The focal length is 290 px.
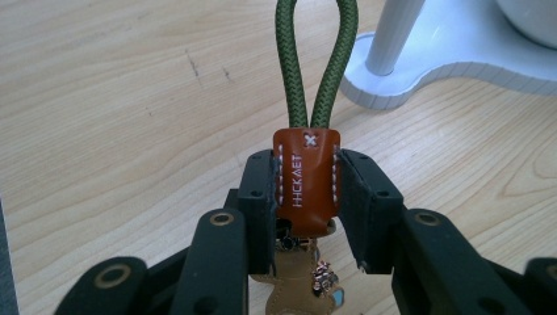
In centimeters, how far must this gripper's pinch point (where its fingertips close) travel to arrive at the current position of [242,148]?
8.7

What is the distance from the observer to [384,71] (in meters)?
0.196

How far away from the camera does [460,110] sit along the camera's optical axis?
202 mm

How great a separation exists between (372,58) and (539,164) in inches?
5.13

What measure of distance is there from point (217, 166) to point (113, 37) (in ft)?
0.487

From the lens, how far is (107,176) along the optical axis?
18.5 centimetres

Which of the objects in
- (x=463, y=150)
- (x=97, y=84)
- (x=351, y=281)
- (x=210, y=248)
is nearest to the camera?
(x=210, y=248)

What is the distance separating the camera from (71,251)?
0.548 ft

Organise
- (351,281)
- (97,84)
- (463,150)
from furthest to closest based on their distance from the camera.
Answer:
(97,84)
(463,150)
(351,281)

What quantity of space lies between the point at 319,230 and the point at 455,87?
0.182m

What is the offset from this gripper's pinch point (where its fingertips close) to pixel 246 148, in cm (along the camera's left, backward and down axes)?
(3.1, -7.9, -1.3)

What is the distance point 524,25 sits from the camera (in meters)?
0.189

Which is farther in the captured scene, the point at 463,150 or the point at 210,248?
the point at 463,150

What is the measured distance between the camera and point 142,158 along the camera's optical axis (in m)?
0.190

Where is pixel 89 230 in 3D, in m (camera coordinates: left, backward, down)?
(0.114, -0.171, 0.044)

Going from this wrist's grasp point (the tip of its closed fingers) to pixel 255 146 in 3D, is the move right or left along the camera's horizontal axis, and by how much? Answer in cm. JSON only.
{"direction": "left", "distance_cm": 2.5}

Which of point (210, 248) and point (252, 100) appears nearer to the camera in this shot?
point (210, 248)

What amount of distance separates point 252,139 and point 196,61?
0.083 m

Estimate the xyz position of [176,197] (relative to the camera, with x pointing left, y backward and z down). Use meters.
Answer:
(0.064, -0.179, 0.025)

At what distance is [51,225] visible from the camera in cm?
17.3

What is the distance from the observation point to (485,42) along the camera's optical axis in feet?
0.683

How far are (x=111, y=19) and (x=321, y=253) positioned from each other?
0.253 m

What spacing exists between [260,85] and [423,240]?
0.171 metres

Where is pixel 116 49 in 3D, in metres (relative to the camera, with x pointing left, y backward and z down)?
(0.130, -0.227, -0.087)

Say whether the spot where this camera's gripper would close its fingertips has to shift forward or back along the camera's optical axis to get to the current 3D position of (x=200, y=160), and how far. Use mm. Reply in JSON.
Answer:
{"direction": "forward", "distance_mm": 75}

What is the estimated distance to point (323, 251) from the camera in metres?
0.167
